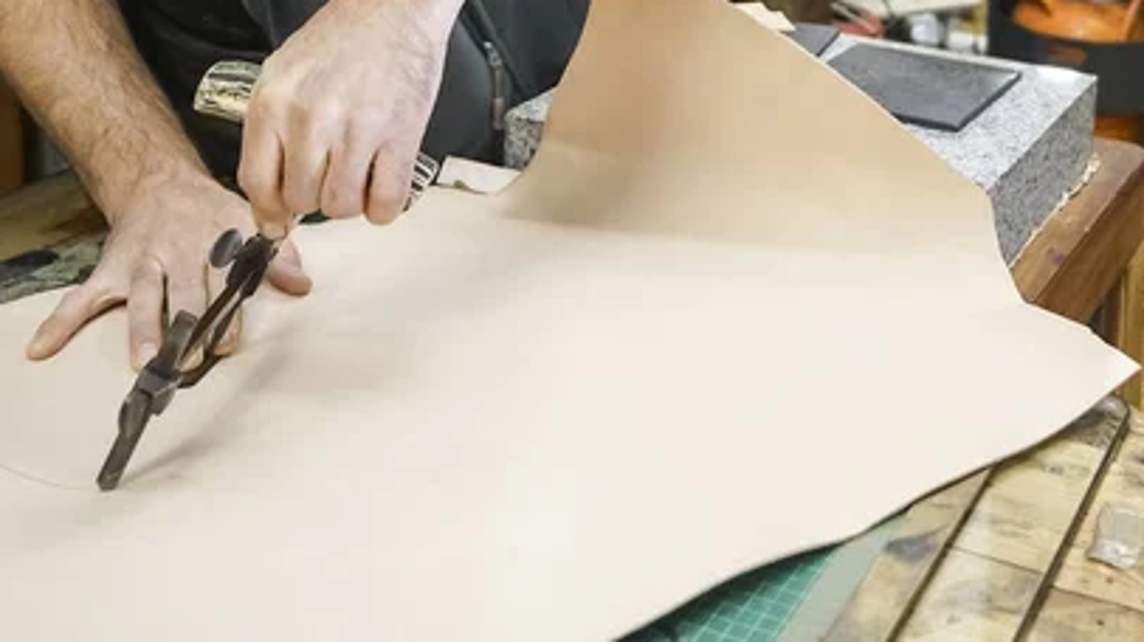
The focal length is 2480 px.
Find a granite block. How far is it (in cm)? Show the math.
Location: (984, 150)
Edges: (511, 128), (1091, 145)
Size in pixels = √((1091 - 511)² + (145 - 128)²) = 580 px
True size ≈ 37.1 cm
Distance = focal length × true size / size in pixels = 2480 × 37.1 / 580 = 158.6 cm
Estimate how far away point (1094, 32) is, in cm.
328.2
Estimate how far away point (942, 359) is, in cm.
133.7
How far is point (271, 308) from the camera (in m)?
1.439
